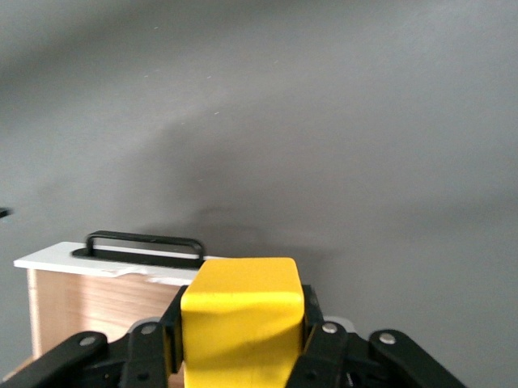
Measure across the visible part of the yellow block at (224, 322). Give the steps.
Physical size ≈ 5.0 cm
Edge pixels: (182, 322), (301, 322)
Size in the image = 301 - 182 = 119 px
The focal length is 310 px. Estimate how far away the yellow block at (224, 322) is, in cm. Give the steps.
Depth = focal length × physical size / size in the image = 310 × 5.0 / 119 = 13.0 cm
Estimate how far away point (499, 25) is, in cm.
41.8
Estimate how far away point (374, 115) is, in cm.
46.5
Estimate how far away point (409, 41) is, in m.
0.438
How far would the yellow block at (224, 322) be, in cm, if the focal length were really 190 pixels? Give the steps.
Depth = focal length × physical size / size in the image = 190 × 5.0 / 119 = 8.0 cm
